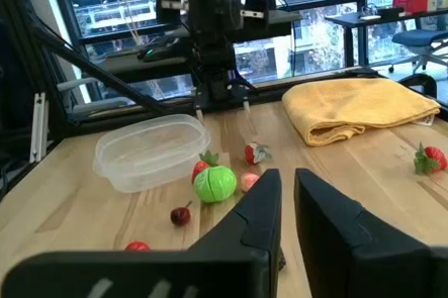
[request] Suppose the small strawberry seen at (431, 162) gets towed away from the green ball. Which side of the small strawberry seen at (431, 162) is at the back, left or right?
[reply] left
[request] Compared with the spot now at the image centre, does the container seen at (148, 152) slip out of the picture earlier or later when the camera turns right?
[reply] earlier
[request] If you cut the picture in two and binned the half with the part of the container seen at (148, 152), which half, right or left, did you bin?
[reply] left
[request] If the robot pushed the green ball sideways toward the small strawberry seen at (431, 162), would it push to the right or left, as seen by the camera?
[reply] right
